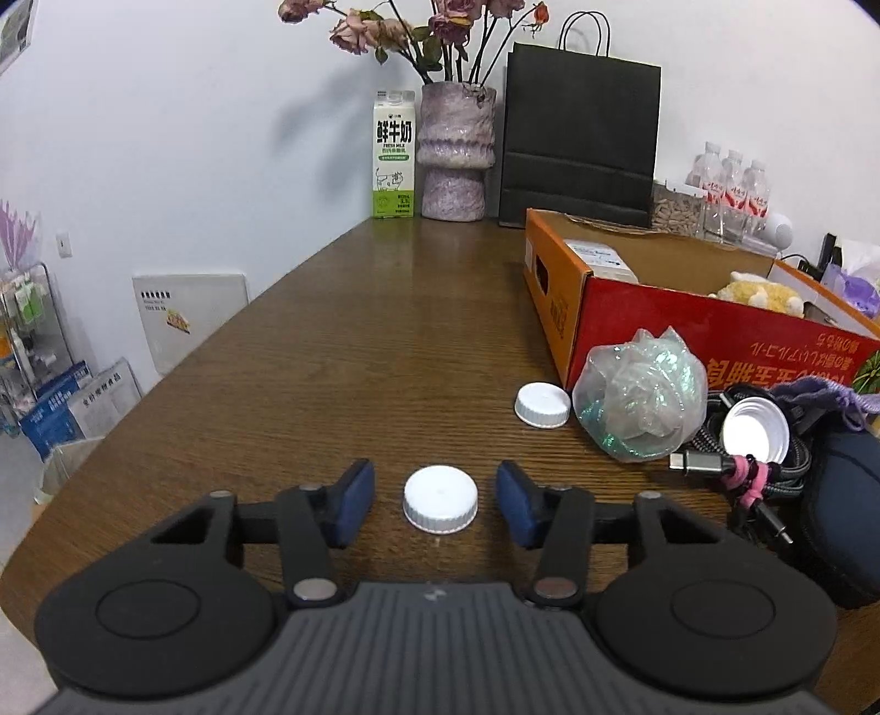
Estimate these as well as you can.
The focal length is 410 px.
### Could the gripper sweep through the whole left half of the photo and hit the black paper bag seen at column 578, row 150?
No

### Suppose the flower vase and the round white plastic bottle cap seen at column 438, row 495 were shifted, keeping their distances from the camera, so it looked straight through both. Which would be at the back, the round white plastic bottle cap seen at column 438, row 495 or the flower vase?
The flower vase

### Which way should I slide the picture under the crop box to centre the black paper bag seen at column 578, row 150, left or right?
Left

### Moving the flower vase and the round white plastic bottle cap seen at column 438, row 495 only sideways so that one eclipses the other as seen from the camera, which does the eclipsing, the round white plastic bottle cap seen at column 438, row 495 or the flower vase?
The round white plastic bottle cap

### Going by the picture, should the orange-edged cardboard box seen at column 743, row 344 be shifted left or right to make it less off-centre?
Left

